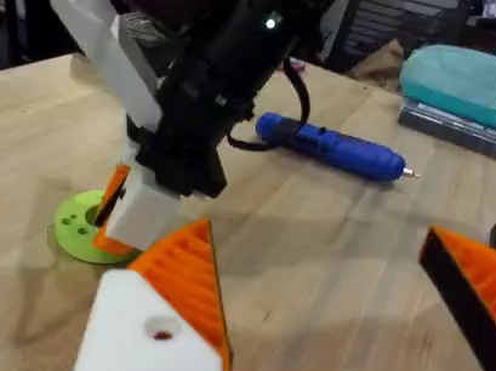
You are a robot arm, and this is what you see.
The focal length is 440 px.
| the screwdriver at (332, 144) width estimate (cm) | 4.4 |
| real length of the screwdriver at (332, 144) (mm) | 209 |
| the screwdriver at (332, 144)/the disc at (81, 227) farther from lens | screwdriver |
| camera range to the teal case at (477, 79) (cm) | 74.0 |
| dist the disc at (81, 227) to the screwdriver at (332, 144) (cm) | 35.2 |
